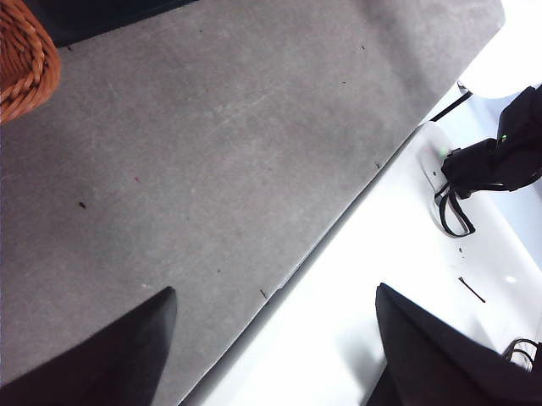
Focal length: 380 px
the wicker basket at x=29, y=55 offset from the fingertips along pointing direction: 13.1 centimeters
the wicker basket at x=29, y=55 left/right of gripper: Left
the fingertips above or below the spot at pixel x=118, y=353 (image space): Above
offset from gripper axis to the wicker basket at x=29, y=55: Left: 14.3 centimeters; up: 7.3 centimeters
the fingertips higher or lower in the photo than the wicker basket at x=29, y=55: Lower
